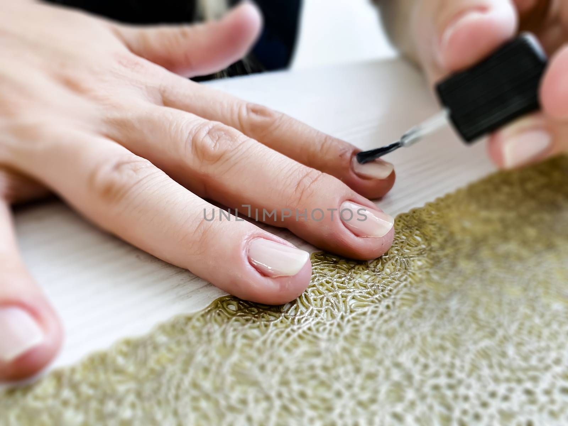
What's the camera depth reading for the nail polish brush?
(1) 50.3 centimetres
(2) 13.4 centimetres
(3) 97.7 centimetres
(4) 25.9 centimetres
(2)
Estimate the distance between the camera and pixel [228, 235].
(1) 8.5 centimetres
(2) 4.2 centimetres
(3) 6.0 centimetres
(4) 12.3 centimetres
(4)
Pixel [410, 247] is less than 11 centimetres from camera, true?
(1) No
(2) Yes
(1)
Can you tell how far pixel [12, 42] is from the camera?
(1) 4.7 centimetres
(2) 12.7 centimetres
(3) 7.7 centimetres
(4) 2.8 centimetres
(2)
How far is pixel [45, 107] from where the picture was taken?
(1) 5.8 centimetres
(2) 12.1 centimetres
(3) 25.1 centimetres
(2)
I want to know how far the nail polish brush at [482, 96] is from pixel [228, 235].
(1) 7.6 centimetres
(2) 4.6 centimetres
(1)
